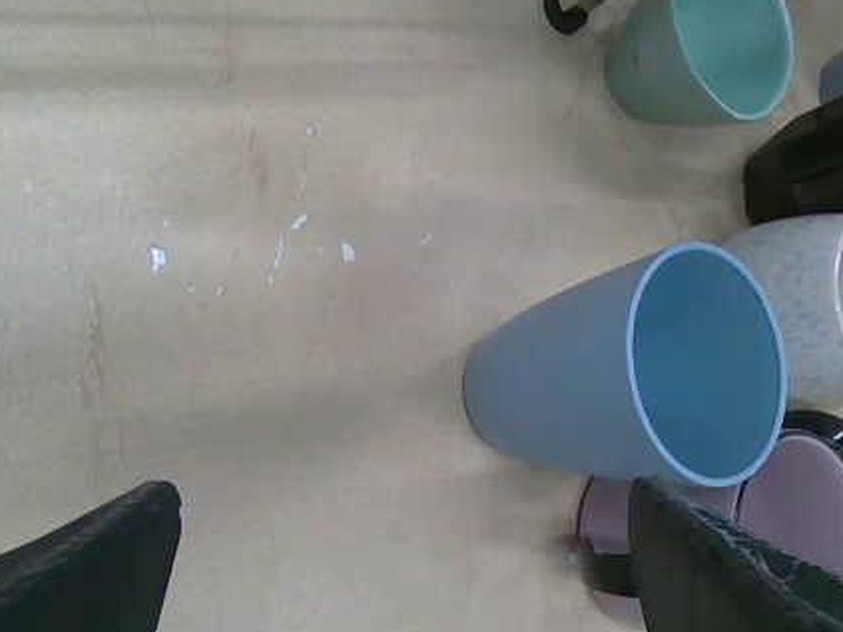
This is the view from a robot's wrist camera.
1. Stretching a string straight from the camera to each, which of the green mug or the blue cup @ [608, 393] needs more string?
the green mug
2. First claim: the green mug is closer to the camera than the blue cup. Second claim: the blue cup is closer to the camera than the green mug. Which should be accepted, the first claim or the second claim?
the second claim
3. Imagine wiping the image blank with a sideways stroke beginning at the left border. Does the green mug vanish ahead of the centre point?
no
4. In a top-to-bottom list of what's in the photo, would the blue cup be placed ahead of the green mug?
no
